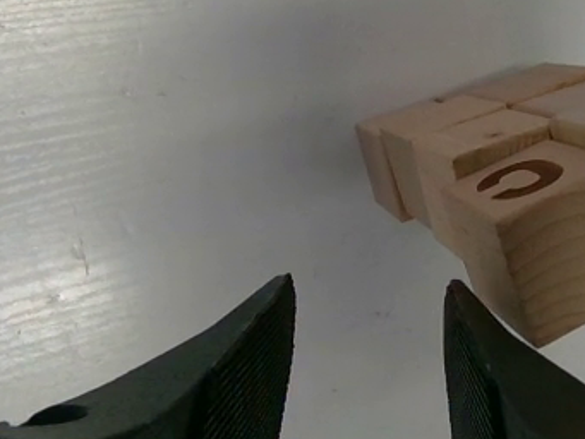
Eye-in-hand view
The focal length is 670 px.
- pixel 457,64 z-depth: 0.234 meters
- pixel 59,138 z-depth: 0.221 meters
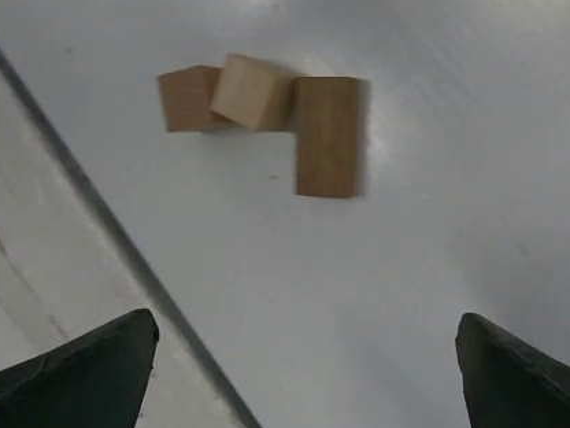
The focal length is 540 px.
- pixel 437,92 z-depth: 0.258 meters
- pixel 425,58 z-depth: 0.258 meters
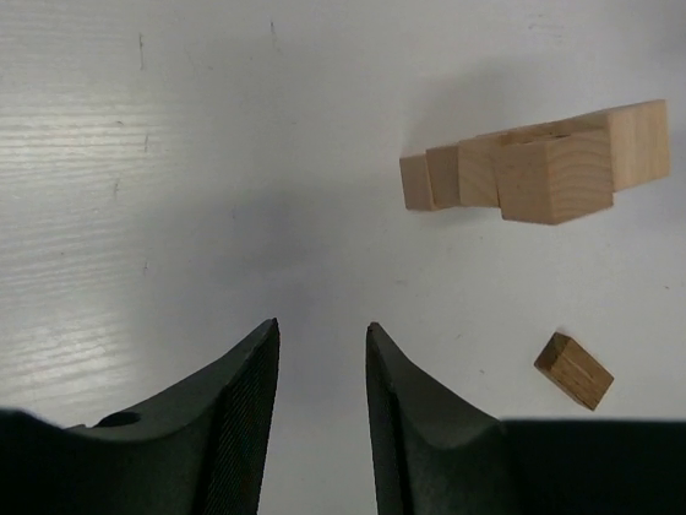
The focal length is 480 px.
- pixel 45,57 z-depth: 0.213 meters
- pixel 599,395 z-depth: 0.343 meters
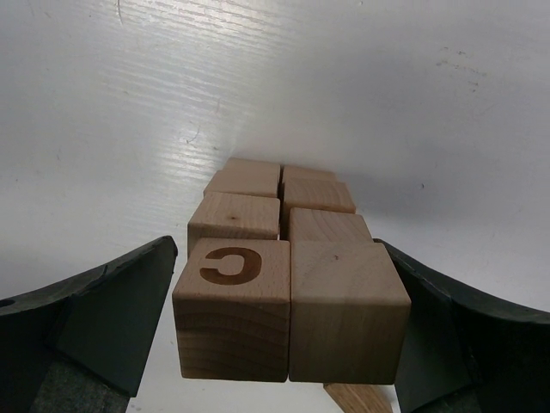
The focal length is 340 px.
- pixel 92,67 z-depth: 0.174 meters
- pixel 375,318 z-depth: 0.085 meters
